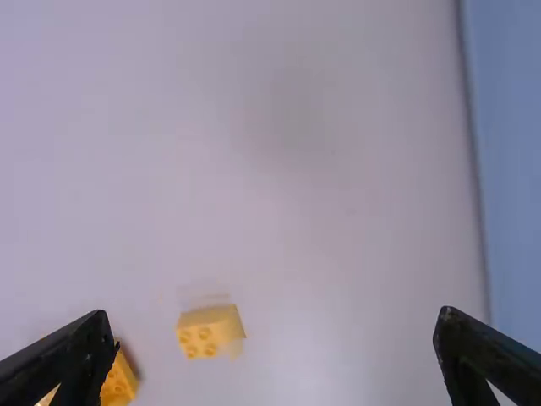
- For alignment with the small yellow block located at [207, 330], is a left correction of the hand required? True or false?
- True.
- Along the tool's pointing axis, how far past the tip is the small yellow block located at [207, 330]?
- 4.6 inches.
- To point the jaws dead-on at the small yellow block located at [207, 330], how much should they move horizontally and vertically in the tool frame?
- 2.0 inches left, 4.9 inches down.
